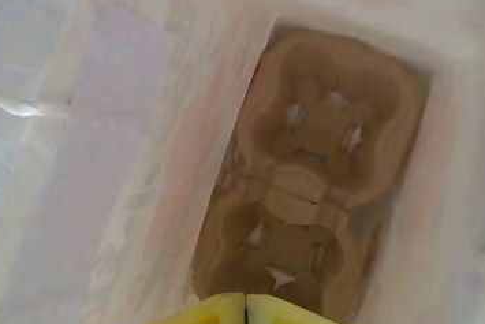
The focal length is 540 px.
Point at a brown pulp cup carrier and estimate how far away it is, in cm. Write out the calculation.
Position in the image: (332, 105)
Edges: (244, 157), (386, 204)
Apparent size = √((386 - 244)² + (204 - 157)²) = 150 px
Physical size ≈ 9.5 cm
Depth = focal length · physical size / apparent size = 540 · 9.5 / 150 = 34.2 cm
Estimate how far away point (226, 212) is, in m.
0.349
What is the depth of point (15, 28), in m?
0.434
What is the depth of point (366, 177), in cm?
34.0
